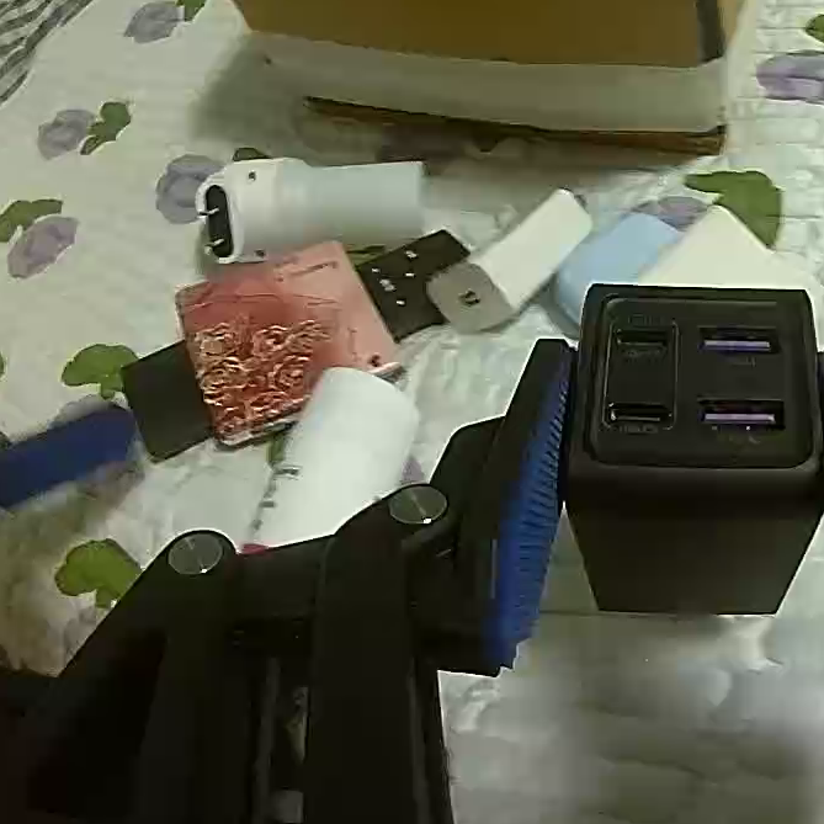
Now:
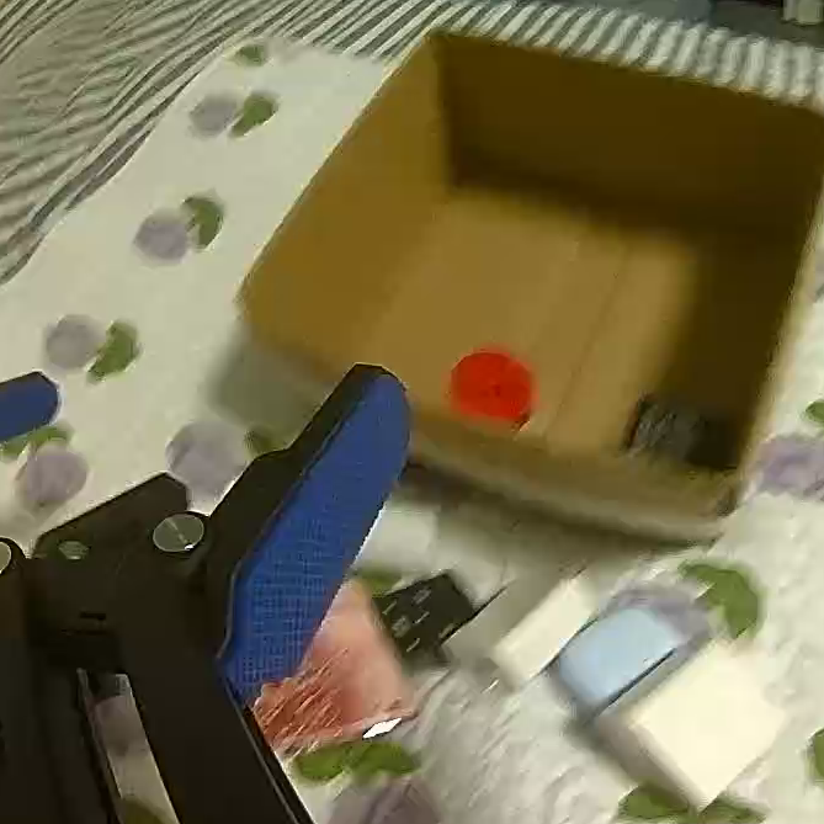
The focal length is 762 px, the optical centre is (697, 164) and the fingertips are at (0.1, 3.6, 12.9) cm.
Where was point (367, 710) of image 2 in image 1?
[348, 361]
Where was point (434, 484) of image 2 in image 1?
[424, 151]
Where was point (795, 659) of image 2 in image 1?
out of view
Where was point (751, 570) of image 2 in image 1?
[767, 174]
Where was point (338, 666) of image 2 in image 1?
[315, 324]
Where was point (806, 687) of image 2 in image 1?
out of view
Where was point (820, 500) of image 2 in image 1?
out of view
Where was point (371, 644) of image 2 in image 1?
[353, 300]
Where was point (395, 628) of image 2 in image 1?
[382, 287]
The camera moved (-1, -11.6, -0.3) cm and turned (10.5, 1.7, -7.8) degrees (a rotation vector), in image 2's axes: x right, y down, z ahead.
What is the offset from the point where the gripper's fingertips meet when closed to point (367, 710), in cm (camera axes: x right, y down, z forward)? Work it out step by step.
Match in image 1: (348, 361)
Lens distortion: too large to triangulate
Estimated depth ≈ 20.9 cm
Right of the camera ≈ -12.3 cm
Down from the camera ≈ 20.3 cm
From the fingertips = (right, down, depth) - fingertips = (-12.3, 20.3, 20.9) - (0.1, 3.6, 12.9) = (-12.4, 16.7, 8.0) cm
Between the fingers? no
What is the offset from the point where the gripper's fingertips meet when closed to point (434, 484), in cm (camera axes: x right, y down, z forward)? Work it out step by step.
Match in image 1: (424, 151)
Lens distortion: too large to triangulate
Estimated depth ≈ 32.8 cm
Right of the camera ≈ -12.7 cm
Down from the camera ≈ 15.4 cm
From the fingertips = (right, down, depth) - fingertips = (-12.7, 15.4, 32.8) - (0.1, 3.6, 12.9) = (-12.8, 11.8, 19.9) cm
Between the fingers? no
